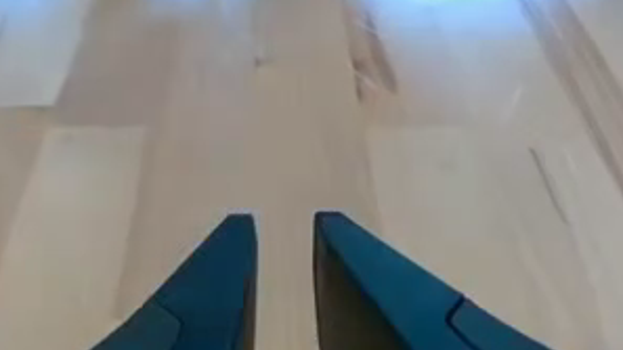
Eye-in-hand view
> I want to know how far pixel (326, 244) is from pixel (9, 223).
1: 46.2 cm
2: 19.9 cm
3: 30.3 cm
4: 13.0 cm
2: 19.9 cm
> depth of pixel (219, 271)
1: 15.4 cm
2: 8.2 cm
2: 8.2 cm
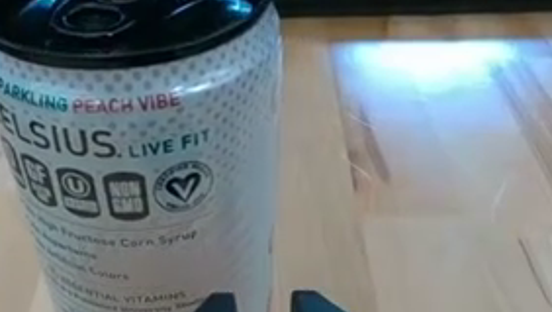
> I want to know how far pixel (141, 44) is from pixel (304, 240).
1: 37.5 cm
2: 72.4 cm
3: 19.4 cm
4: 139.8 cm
3: 19.4 cm
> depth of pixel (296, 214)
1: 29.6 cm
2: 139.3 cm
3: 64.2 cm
1: 29.6 cm
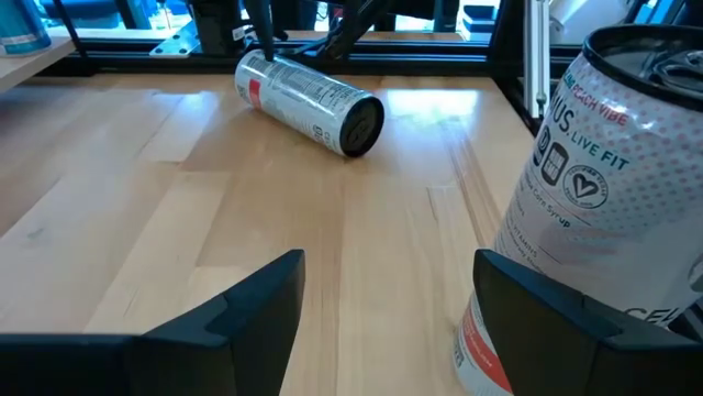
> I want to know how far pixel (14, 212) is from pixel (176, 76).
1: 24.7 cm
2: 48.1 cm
1: 24.7 cm
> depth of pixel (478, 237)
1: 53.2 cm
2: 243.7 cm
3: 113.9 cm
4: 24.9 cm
4: 24.9 cm
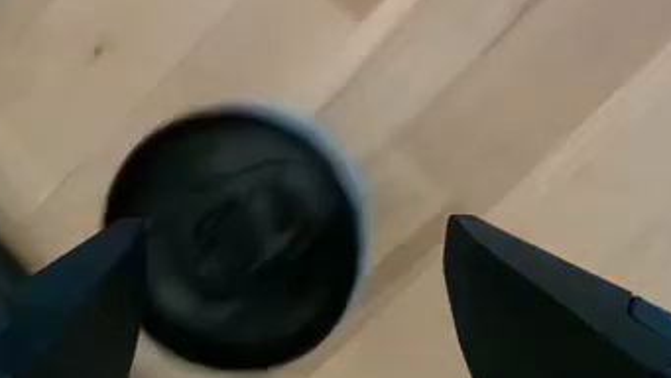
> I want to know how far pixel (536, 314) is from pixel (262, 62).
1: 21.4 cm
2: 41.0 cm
1: 21.4 cm
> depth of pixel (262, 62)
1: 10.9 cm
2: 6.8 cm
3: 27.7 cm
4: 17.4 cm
3: 27.7 cm
